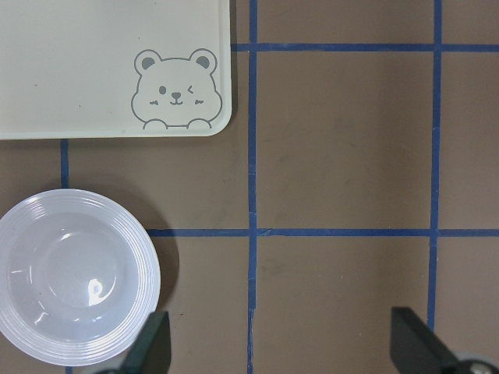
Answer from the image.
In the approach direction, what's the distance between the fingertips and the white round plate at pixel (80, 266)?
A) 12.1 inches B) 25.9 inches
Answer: A
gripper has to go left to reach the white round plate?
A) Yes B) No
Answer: A
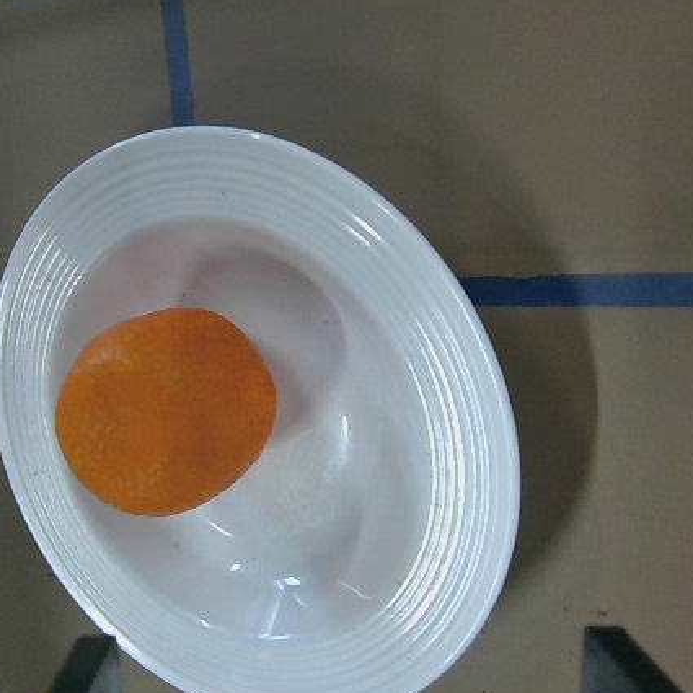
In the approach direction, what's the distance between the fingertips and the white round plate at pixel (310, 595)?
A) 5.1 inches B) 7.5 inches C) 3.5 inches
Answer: A
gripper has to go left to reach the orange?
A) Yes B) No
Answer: A
